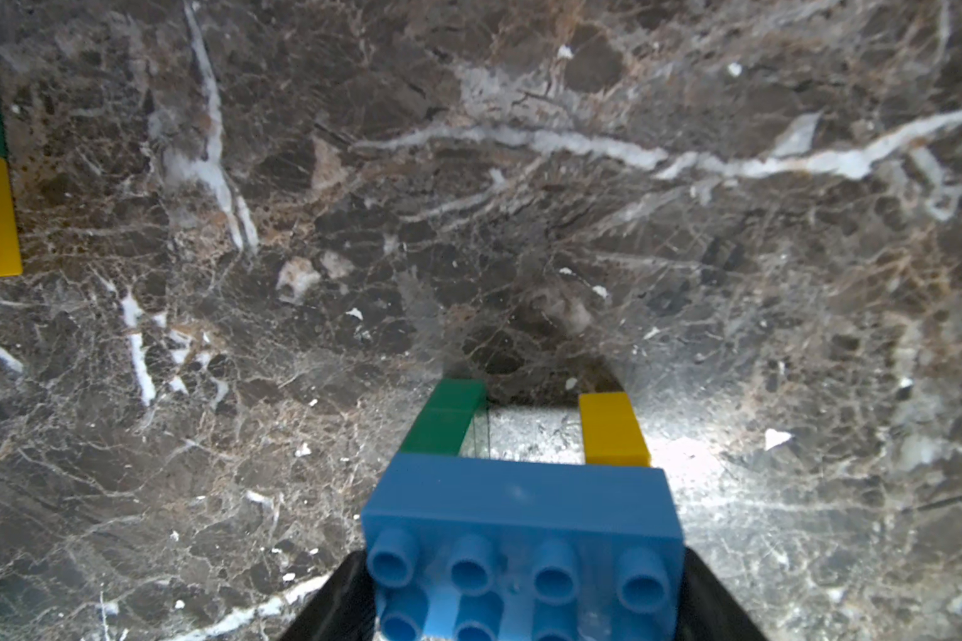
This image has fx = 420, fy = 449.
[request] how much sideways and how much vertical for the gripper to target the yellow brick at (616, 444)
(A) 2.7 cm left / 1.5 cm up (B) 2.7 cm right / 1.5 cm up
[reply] B
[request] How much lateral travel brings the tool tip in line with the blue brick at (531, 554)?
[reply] 0.4 cm right
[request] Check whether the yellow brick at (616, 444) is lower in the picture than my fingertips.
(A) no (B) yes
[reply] A
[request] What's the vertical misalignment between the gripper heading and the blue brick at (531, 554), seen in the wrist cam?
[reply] 1.5 cm up
